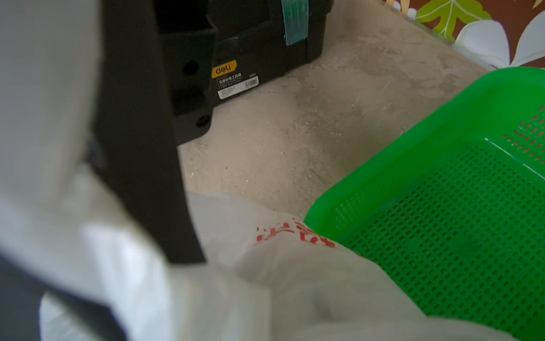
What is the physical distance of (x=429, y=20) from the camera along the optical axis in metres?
0.460

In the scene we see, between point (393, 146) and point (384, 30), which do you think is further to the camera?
point (384, 30)

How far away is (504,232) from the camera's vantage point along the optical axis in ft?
0.843

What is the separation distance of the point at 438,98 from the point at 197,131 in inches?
17.12

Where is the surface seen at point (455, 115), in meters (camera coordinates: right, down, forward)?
(0.224, -0.062, 0.245)

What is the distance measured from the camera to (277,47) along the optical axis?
1.238 ft

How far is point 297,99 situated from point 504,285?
0.383 m

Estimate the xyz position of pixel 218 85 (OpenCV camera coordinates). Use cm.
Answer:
(-10.2, -14.9, 38.7)

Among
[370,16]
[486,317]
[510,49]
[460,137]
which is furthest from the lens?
[370,16]

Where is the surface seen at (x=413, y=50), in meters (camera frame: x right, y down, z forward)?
(0.291, -0.232, 0.417)

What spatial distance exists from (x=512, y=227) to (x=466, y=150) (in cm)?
11.0

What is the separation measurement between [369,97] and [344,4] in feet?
0.979

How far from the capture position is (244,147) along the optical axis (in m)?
0.380

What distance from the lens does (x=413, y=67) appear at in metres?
0.399

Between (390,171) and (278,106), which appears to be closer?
(390,171)

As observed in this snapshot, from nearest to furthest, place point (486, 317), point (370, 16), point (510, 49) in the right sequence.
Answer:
point (486, 317) < point (510, 49) < point (370, 16)

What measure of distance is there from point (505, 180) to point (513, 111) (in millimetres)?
90

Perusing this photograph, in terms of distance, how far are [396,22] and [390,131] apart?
290 millimetres

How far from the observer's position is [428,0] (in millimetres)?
443

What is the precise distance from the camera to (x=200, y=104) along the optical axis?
9.2 cm

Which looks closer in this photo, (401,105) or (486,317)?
(486,317)

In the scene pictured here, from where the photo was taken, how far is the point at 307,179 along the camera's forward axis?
33.4 centimetres

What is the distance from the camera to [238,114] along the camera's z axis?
16.31 inches
